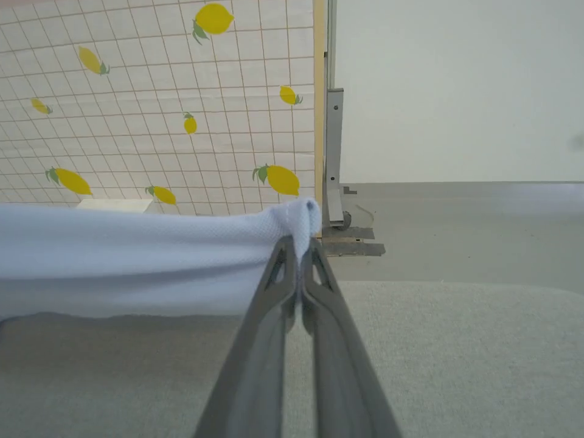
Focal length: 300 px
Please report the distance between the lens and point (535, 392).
0.227 m

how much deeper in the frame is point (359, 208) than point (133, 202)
0.150 m

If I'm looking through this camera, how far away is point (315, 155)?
0.729 m

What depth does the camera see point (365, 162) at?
0.922 m

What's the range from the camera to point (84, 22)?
0.574 m

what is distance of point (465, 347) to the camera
0.260 m

